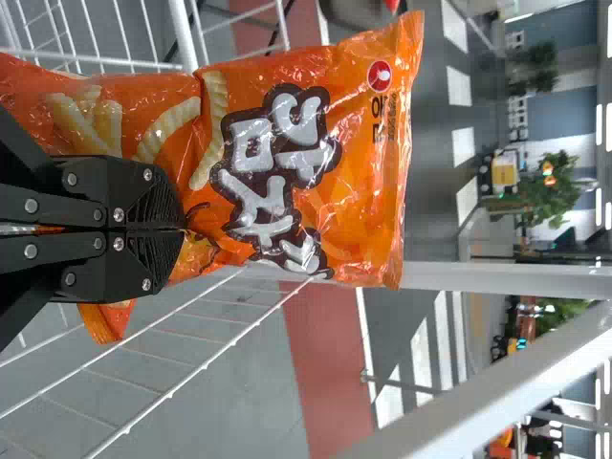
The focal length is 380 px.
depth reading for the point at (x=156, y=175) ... 14.3 cm
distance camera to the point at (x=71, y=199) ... 10.8 cm
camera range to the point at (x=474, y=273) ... 24.9 cm
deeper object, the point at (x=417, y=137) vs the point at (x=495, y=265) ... the point at (x=417, y=137)
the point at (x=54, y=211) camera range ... 10.3 cm
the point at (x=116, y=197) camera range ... 12.6 cm
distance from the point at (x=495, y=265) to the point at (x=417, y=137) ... 377.7 cm
